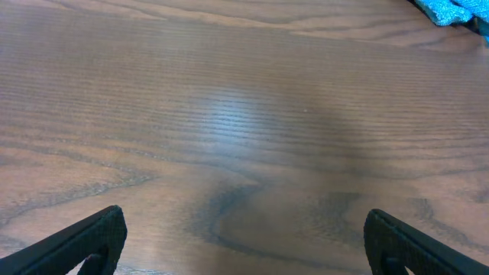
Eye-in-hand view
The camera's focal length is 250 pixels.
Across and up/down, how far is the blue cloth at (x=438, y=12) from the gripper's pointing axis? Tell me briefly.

You'd move 24 centimeters to the right and 8 centimeters up.

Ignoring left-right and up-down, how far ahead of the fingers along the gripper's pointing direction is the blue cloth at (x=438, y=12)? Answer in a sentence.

Ignoring sideways offset, the blue cloth at (x=438, y=12) is ahead of the fingertips along the gripper's axis by 26 centimeters.

